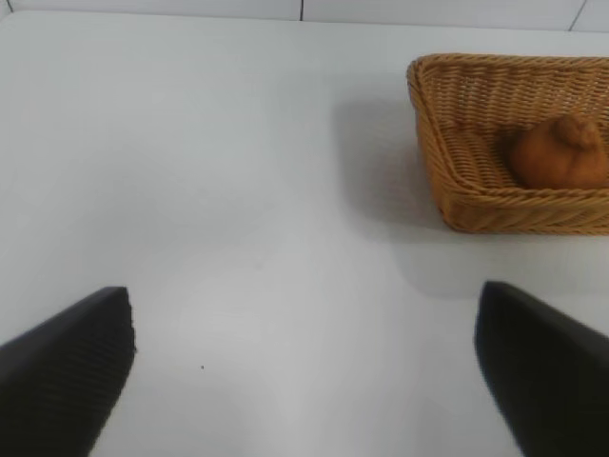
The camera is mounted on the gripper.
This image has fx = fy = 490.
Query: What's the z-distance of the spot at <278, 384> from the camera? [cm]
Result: 35.1
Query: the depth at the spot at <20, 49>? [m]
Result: 0.583
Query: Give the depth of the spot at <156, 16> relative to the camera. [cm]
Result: 65.0
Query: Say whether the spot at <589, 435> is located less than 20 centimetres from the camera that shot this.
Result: yes
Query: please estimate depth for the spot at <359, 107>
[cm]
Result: 55.7
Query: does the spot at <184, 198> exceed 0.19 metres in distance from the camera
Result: yes
